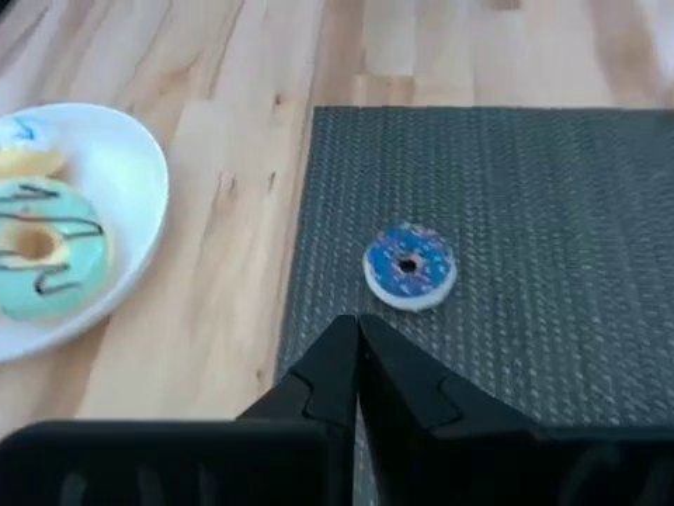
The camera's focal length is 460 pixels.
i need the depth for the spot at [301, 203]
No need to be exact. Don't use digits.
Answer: thirty centimetres
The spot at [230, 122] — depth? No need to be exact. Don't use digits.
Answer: thirty-four centimetres
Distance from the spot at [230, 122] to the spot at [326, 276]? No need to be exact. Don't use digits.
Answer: fifteen centimetres
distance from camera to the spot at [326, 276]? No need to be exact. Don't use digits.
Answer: twenty-seven centimetres
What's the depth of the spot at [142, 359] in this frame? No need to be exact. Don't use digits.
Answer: twenty-five centimetres
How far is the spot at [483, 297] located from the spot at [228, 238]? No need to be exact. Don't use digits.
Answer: sixteen centimetres
